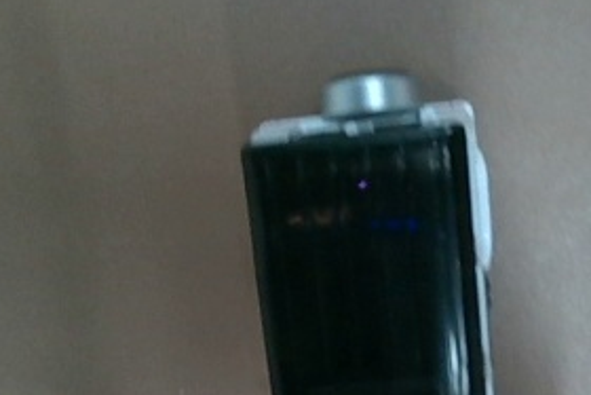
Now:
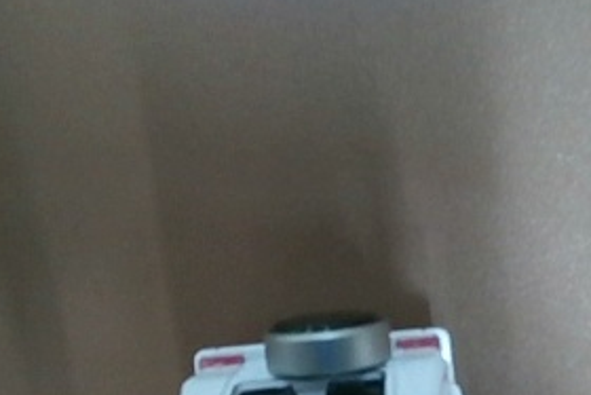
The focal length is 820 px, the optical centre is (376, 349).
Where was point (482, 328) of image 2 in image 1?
[499, 116]
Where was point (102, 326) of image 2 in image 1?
[180, 117]
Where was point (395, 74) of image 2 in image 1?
out of view
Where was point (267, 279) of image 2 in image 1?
[318, 75]
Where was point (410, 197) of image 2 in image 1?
[439, 2]
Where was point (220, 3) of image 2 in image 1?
out of view
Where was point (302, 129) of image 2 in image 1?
out of view
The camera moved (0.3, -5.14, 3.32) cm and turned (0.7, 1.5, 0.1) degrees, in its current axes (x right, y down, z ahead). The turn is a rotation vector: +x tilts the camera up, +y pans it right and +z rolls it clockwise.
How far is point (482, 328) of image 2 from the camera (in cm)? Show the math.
Same point in image 1: (499, 116)
Lens distortion: small
With the camera's turn undone = (499, 116) rotated by (-0.7, -1.5, -0.1) degrees = (476, 127)
Parallax in y = 127 - 328 = -201 px
Pixels from centre = 127 - 349 = -222 px
Depth = (focal length * move down - pixels from centre * move ahead) / parallax = (820 * (-5.14) - (-222) * 3.32) / (-201) = (-4214.8 - (-737.04)) / (-201) = -3477.76 / (-201) = 17.3 cm
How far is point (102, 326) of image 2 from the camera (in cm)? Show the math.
Same point in image 1: (180, 117)
Lens distortion: small
With the camera's turn undone = (180, 117) rotated by (-0.7, -1.5, -0.1) degrees = (157, 127)
Parallax in y = 127 - 326 = -199 px
Pixels from centre = 127 - 349 = -222 px
Depth = (focal length * move down - pixels from centre * move ahead) / parallax = (820 * (-5.14) - (-222) * 3.32) / (-199) = (-4214.8 - (-737.04)) / (-199) = -3477.76 / (-199) = 17.5 cm
